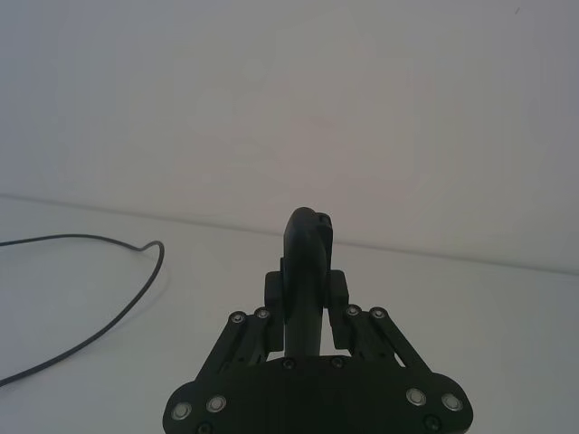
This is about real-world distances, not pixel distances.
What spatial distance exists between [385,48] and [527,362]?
348mm

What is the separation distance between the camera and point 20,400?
28.4 cm

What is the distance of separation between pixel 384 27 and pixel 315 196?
21.9 centimetres

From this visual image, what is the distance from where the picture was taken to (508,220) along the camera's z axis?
43.9 cm

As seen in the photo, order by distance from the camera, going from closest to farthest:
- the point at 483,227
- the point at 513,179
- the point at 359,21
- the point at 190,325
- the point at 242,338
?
the point at 242,338
the point at 190,325
the point at 359,21
the point at 513,179
the point at 483,227

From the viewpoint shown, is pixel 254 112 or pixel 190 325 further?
pixel 254 112

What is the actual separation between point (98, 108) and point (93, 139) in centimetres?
5.3

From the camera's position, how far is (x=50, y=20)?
1.557 feet

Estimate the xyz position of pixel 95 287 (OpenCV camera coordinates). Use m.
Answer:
(-0.225, 0.081, 0.406)

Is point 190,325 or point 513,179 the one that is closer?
point 190,325

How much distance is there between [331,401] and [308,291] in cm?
6.1

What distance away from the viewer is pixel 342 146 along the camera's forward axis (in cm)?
45.0

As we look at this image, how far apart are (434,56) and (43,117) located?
0.56 m

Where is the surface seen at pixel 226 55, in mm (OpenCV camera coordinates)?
(-80, -199, 436)

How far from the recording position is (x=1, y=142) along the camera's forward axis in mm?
592

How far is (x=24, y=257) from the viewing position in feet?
1.50

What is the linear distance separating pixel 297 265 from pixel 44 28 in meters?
0.55

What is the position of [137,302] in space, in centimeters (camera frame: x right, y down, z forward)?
(-16.8, 9.3, 38.6)

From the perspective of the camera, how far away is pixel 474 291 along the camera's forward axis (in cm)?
41.1

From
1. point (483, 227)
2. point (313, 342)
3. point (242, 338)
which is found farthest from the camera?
point (483, 227)

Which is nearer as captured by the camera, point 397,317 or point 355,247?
point 397,317

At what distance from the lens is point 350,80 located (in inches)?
16.26

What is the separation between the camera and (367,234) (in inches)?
19.52
